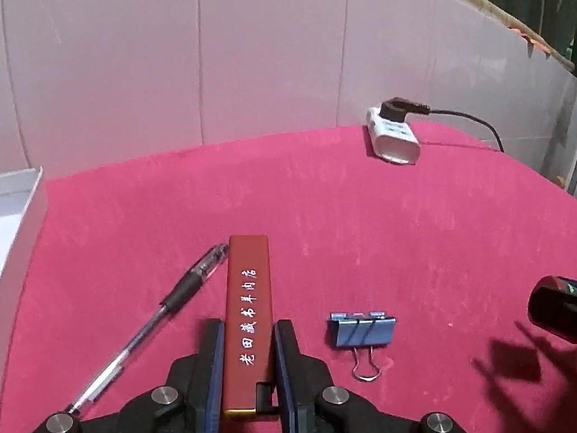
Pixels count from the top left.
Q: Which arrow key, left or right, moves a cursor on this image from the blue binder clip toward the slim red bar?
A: left
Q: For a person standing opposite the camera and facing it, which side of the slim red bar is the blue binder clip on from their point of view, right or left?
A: left
